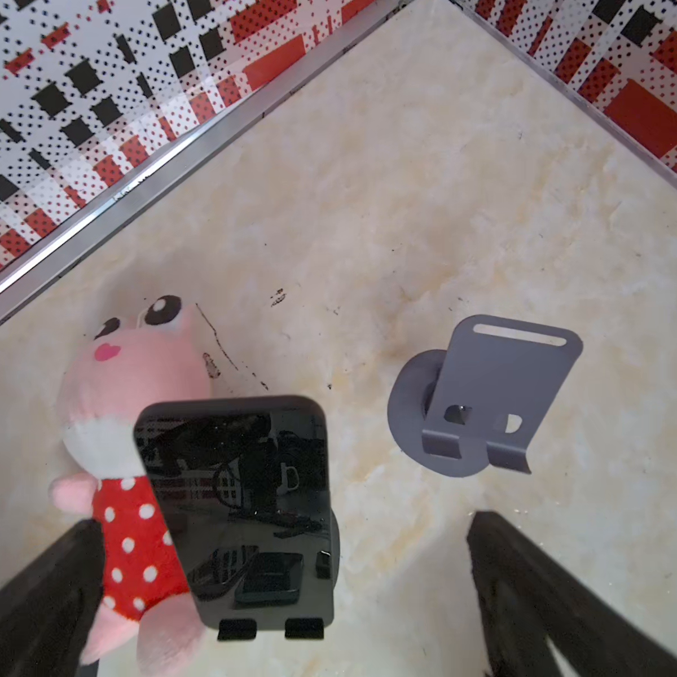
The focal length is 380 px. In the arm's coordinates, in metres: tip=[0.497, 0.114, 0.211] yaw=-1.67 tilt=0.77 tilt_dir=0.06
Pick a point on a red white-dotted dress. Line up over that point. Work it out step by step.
Red white-dotted dress: at (132, 559)
Spot straight below the gripper: (306, 510)
Error right in the image ≈ -0.107 m
Error up in the image ≈ -0.034 m
Image right, in the arm's axes = (cos(yaw), sin(yaw)) = (cos(-1.67), sin(-1.67)) = (-0.099, -0.995)
Image up, in the arm's axes = (-sin(yaw), cos(yaw)) = (0.995, -0.099)
Move = error right × image right + error up × image up = -0.107 × (-0.099, -0.995) + (-0.034) × (0.995, -0.099) = (-0.023, 0.110) m
Target = tip + move = (0.497, 0.114) + (-0.023, 0.110) = (0.474, 0.224) m
Distance to move = √((-0.023)² + 0.110²) = 0.112 m
Already lined up (within 0.02 m)? 0.112 ≥ 0.02, so no
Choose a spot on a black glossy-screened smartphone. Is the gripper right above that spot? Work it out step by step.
Black glossy-screened smartphone: at (244, 515)
Spot straight below the gripper: (306, 510)
Error right in the image ≈ -0.026 m
Error up in the image ≈ -0.003 m
Image right, in the arm's axes = (cos(yaw), sin(yaw)) = (cos(-1.67), sin(-1.67)) = (-0.099, -0.995)
Image up, in the arm's axes = (-sin(yaw), cos(yaw)) = (0.995, -0.099)
Move = error right × image right + error up × image up = -0.026 × (-0.099, -0.995) + (-0.003) × (0.995, -0.099) = (0.000, 0.026) m
Target = tip + move = (0.497, 0.114) + (0.000, 0.026) = (0.497, 0.140) m
Distance to move = √(0.000² + 0.026²) = 0.026 m
Lined up (within 0.02 m)? 0.026 ≥ 0.02, so no
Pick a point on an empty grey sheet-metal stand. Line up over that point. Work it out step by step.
Empty grey sheet-metal stand: at (485, 398)
Spot straight below the gripper: (306, 510)
Error right in the image ≈ 0.093 m
Error up in the image ≈ 0.047 m
Image right, in the arm's axes = (cos(yaw), sin(yaw)) = (cos(-1.67), sin(-1.67)) = (-0.099, -0.995)
Image up, in the arm's axes = (-sin(yaw), cos(yaw)) = (0.995, -0.099)
Move = error right × image right + error up × image up = 0.093 × (-0.099, -0.995) + 0.047 × (0.995, -0.099) = (0.038, -0.097) m
Target = tip + move = (0.497, 0.114) + (0.038, -0.097) = (0.535, 0.017) m
Distance to move = √(0.038² + (-0.097)²) = 0.104 m
Already lined up (within 0.02 m)? 0.104 ≥ 0.02, so no
